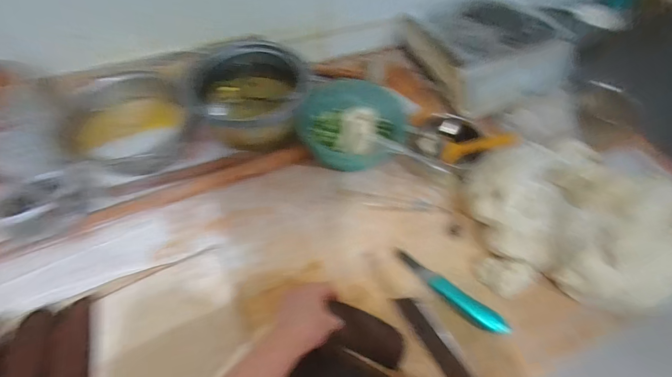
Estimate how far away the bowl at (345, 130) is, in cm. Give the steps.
Opposite edges: (295, 123), (410, 123)
Physical span ≈ 23.9 cm
Span in pixels = 410 - 295 = 115 px
Focal length ≈ 320 px
Depth = focal length × physical span / span in pixels = 320 × 23.9 / 115 = 66.5 cm
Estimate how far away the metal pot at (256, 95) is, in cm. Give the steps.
Opposite edges: (187, 87), (310, 87)
Physical span ≈ 26.2 cm
Span in pixels = 310 - 187 = 123 px
Depth = focal length × physical span / span in pixels = 320 × 26.2 / 123 = 68.2 cm
